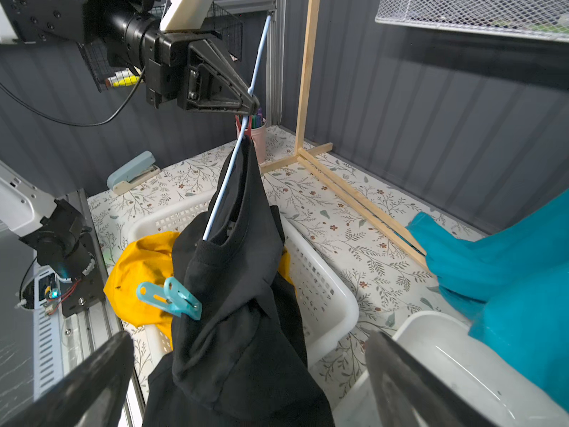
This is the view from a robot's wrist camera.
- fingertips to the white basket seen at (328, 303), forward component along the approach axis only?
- 8.1 inches
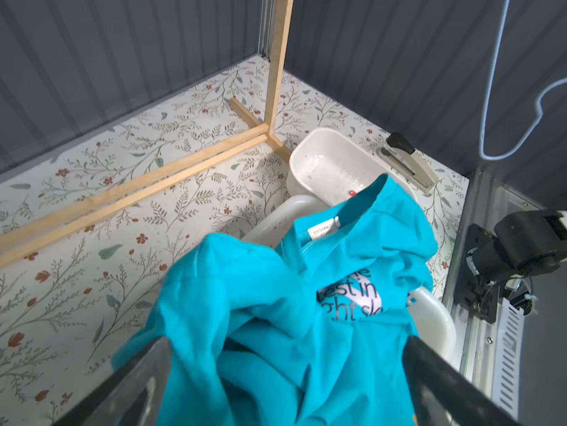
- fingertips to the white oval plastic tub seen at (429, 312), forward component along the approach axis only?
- 6.1 inches
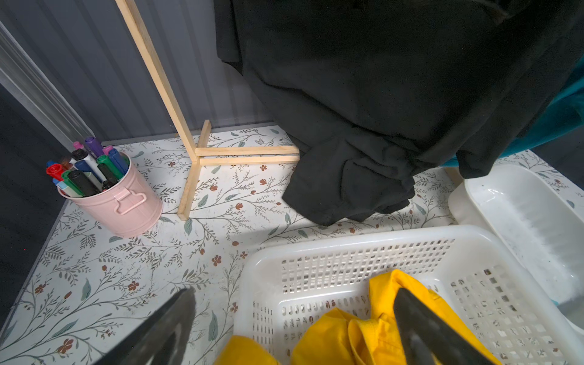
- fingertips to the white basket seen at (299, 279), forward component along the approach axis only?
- 5.2 inches
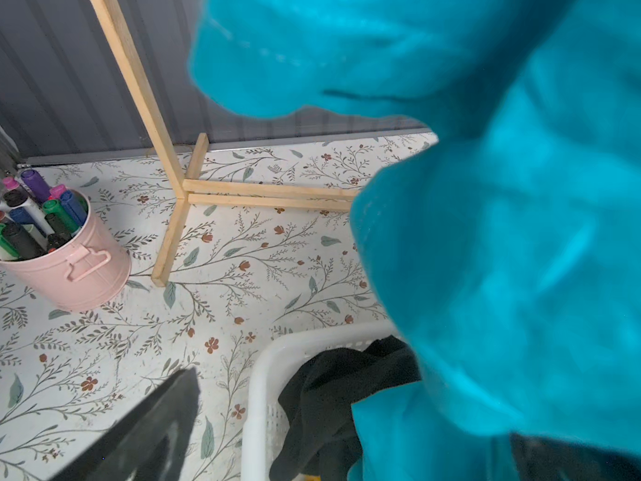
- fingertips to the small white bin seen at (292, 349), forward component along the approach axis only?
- 5.6 inches
